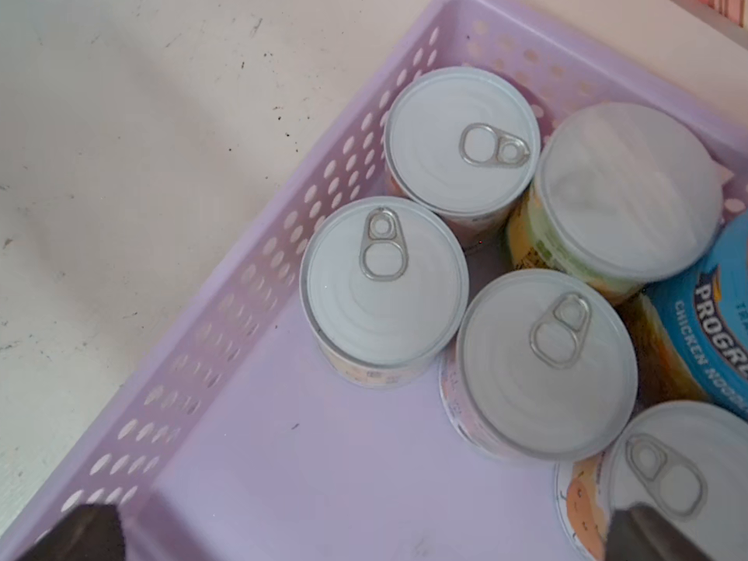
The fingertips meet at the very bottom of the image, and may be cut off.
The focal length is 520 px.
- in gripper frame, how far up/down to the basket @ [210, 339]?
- 2.1in down
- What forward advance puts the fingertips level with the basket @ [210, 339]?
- 4.9in
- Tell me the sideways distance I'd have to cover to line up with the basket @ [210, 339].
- 2.9in left
